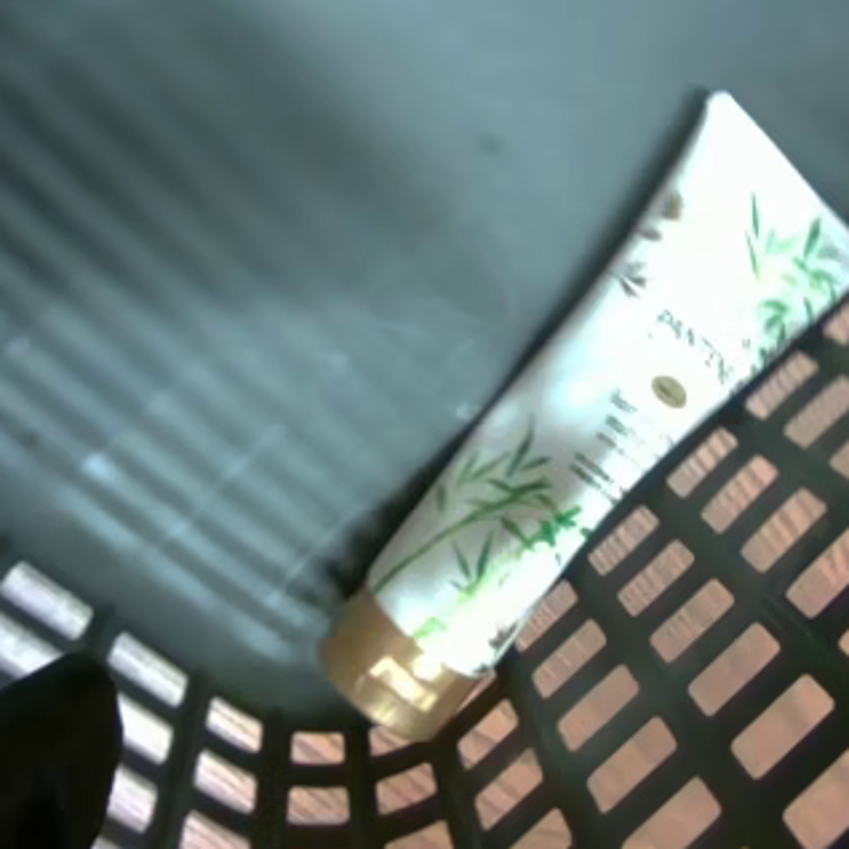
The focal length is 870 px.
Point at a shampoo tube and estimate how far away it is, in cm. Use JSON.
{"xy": [740, 260], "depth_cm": 26.4}
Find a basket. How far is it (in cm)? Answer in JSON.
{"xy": [158, 206], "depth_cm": 24.6}
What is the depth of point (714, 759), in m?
0.21
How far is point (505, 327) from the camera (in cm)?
28.3
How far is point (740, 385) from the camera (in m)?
0.27
